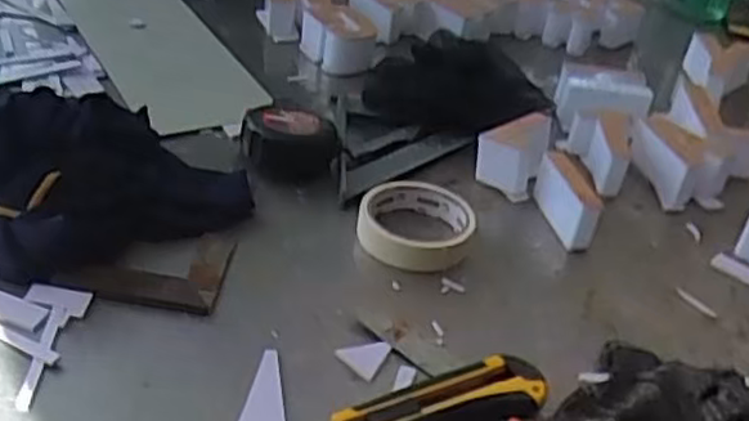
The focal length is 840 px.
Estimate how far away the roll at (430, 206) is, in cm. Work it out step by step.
Endpoints: (356, 226), (477, 226)
True size ≈ 9.6 cm
Size in pixels = 477 − 356 = 121 px
Distance = focal length × true size ÷ size in pixels = 840 × 9.6 ÷ 121 = 66.6 cm
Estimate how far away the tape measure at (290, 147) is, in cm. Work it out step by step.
Endpoints: (241, 143), (339, 143)
True size ≈ 8.8 cm
Size in pixels = 339 − 241 = 98 px
Distance = focal length × true size ÷ size in pixels = 840 × 8.8 ÷ 98 = 75.4 cm
